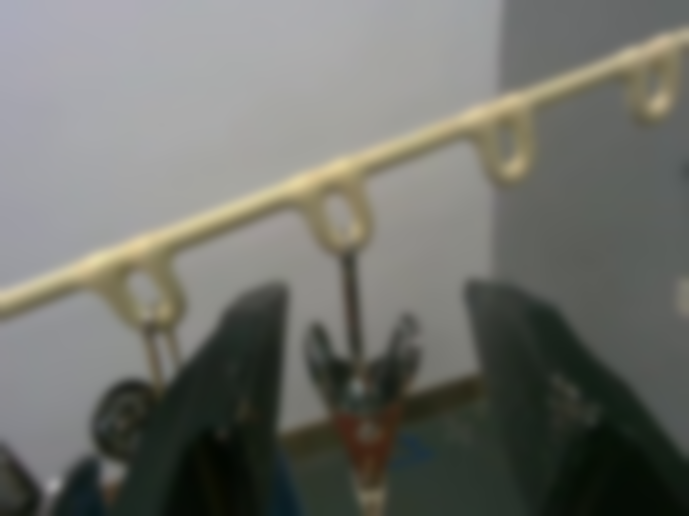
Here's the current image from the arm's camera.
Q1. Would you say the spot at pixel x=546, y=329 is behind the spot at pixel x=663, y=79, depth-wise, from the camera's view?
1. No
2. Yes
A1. 1

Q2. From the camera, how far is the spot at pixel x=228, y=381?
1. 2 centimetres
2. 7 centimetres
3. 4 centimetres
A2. 2

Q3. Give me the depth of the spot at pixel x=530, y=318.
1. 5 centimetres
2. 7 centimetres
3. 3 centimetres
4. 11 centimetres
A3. 2

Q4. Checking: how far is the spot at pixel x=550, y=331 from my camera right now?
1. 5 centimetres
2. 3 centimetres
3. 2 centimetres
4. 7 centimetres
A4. 4

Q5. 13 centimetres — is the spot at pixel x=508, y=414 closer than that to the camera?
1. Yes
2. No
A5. 1

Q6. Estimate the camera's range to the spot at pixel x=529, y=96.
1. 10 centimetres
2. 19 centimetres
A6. 1

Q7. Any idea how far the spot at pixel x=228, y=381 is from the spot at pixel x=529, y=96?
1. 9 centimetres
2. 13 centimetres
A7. 1

